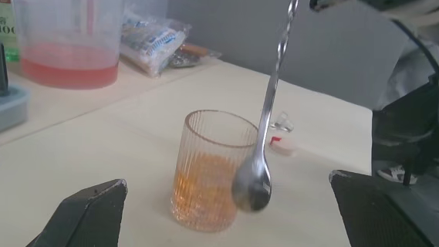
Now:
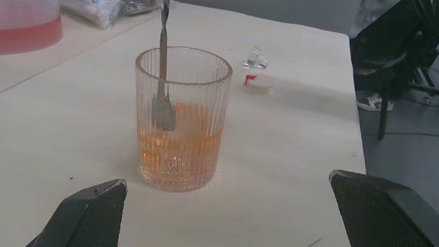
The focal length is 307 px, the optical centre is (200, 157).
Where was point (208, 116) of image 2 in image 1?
[237, 172]
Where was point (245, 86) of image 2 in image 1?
[270, 147]
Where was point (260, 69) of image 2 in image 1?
[285, 132]
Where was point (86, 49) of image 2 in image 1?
[135, 94]
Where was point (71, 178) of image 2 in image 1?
hidden
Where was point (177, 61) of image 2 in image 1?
[217, 122]
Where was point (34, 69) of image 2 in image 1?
[90, 105]
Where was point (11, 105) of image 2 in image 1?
[70, 134]
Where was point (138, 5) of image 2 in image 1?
[184, 59]
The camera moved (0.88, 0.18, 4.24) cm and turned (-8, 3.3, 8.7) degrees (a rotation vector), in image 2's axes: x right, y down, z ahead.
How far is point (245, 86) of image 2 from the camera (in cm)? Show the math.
Same point in image 1: (270, 147)
Lens distortion: small
With the camera's turn undone = (270, 147) rotated by (8, -3.3, -8.7) degrees = (247, 95)
Shift in y = 95 − 86 = 9 px, too small to triangulate
Estimated depth ≈ 40.5 cm
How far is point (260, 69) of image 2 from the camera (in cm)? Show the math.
Same point in image 1: (285, 132)
Lens distortion: small
With the camera's turn undone = (285, 132) rotated by (8, -3.3, -8.7) degrees = (260, 77)
Shift in y = 77 − 69 = 8 px, too small to triangulate
Estimated depth ≈ 45.5 cm
